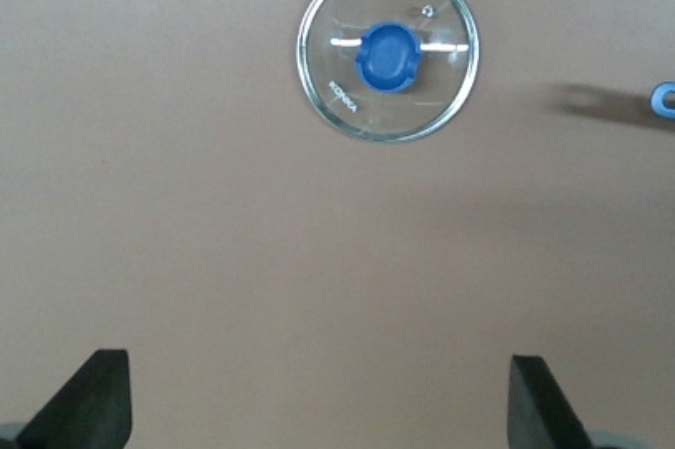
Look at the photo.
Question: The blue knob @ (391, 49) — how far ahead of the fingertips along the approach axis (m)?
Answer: That'd be 0.41 meters.

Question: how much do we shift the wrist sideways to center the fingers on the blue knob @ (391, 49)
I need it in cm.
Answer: 4 centimeters right or so.

